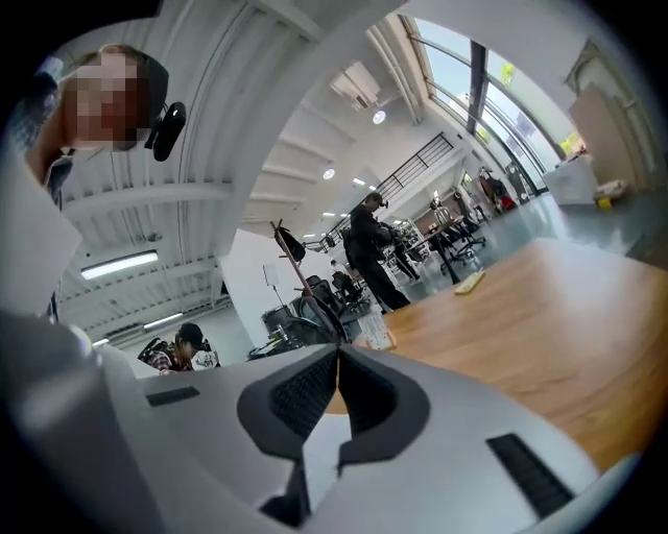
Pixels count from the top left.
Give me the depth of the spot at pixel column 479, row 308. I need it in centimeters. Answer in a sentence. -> The spot at pixel column 479, row 308 sits 37.3 cm from the camera.
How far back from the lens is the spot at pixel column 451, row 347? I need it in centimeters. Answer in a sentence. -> The spot at pixel column 451, row 347 lies at roughly 31.8 cm from the camera.
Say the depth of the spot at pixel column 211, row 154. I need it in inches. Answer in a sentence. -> The spot at pixel column 211, row 154 is at a depth of 47.7 in.
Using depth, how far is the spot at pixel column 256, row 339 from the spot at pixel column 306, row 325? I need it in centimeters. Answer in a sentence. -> Measured in 3D, the distance from the spot at pixel column 256, row 339 to the spot at pixel column 306, row 325 is 244.7 cm.
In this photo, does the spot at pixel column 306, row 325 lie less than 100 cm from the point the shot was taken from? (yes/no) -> Yes
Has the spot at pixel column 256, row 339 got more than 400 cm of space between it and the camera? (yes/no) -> No
